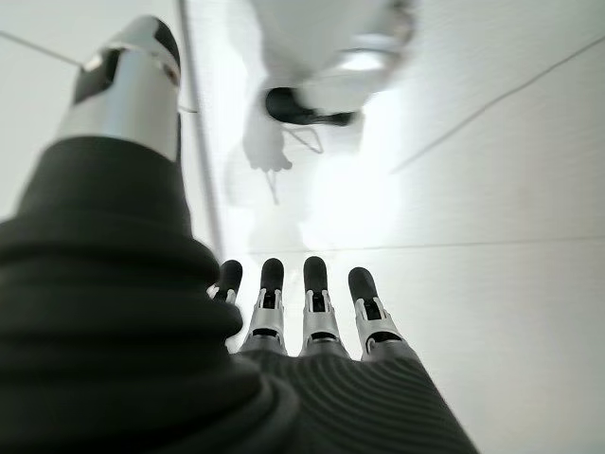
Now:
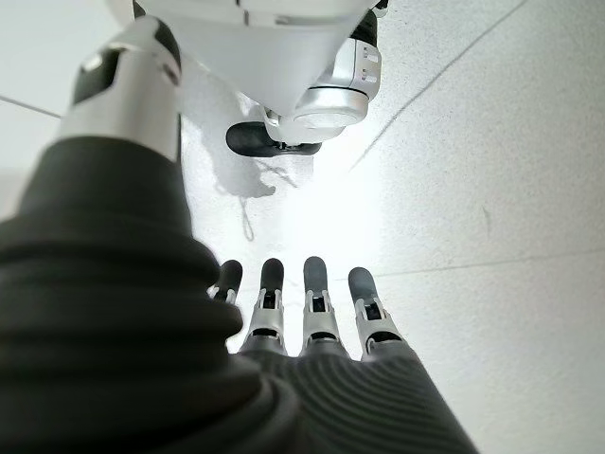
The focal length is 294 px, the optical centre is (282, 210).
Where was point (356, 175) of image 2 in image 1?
[393, 148]
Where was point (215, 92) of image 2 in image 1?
[257, 61]
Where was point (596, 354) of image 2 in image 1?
out of view
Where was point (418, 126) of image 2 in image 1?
[462, 97]
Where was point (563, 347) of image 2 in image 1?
[590, 325]
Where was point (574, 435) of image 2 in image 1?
[590, 409]
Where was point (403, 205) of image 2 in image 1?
[439, 179]
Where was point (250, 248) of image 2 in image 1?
[285, 215]
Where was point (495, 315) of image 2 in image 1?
[523, 290]
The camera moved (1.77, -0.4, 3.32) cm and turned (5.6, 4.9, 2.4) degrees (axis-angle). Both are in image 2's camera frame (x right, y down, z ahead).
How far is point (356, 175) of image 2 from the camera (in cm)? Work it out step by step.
Match in image 1: (393, 148)
Lens distortion: small
Corrected for the turn = (393, 148) rotated by (-5.6, -4.9, -2.4) degrees = (362, 175)
Disparity in x = 362 − 356 = 6 px, too small to triangulate
Depth ≈ 58.6 cm
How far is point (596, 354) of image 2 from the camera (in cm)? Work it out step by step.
Match in image 1: out of view, so can't triangulate
Depth ≈ 63.3 cm
